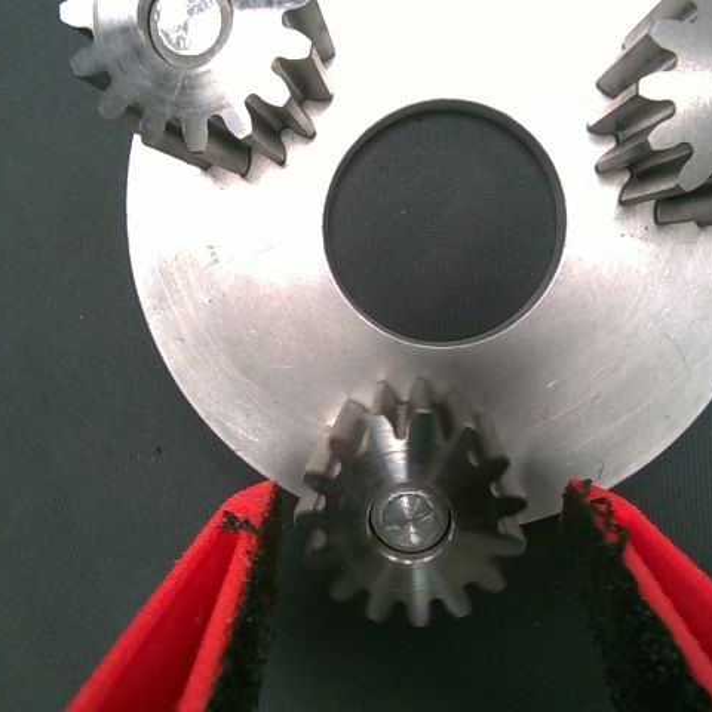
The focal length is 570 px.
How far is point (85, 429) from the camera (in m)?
0.138
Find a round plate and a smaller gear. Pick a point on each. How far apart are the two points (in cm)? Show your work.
Round plate: pixel (637, 330), depth ~ 11.8 cm
Smaller gear: pixel (405, 511), depth ~ 9.9 cm
Offset in the image plane ~ 5.9 cm
Depth offset = 11.8 - 9.9 = 1.9 cm
Distance = sqrt(offset in the image plane**2 + depth offset**2) = sqrt(5.9**2 + 1.9**2) = 6.2 cm
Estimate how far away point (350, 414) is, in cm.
10.5
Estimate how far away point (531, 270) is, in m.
0.123
